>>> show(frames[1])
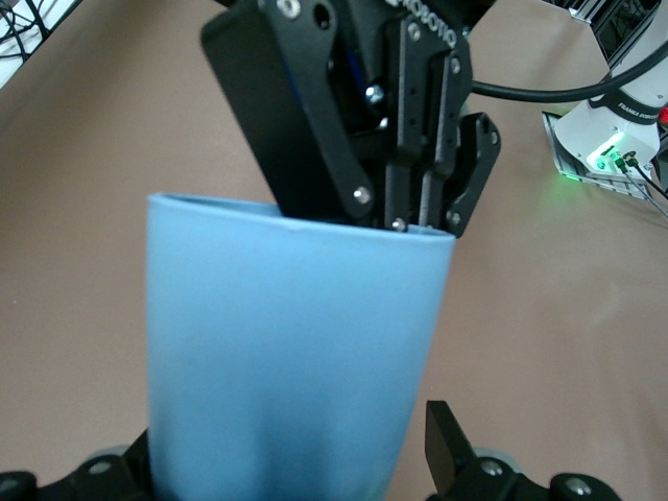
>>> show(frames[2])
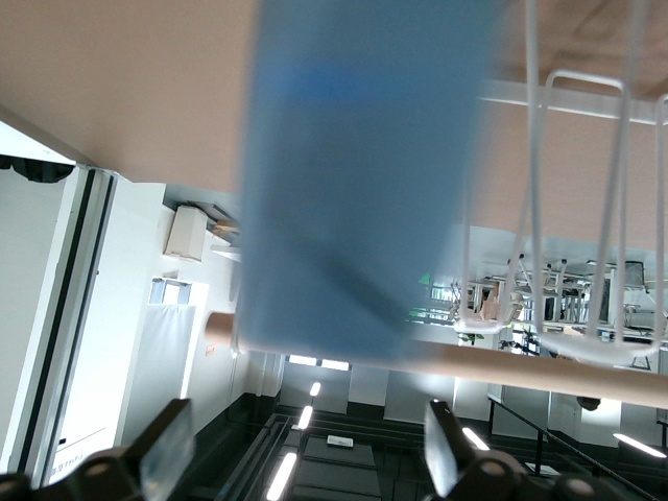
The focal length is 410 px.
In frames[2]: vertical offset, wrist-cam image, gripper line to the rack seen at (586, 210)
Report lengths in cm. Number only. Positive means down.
-9
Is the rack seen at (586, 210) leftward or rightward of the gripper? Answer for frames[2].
right
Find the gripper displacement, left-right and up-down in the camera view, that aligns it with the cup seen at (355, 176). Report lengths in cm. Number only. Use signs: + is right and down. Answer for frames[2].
(+2, -9)
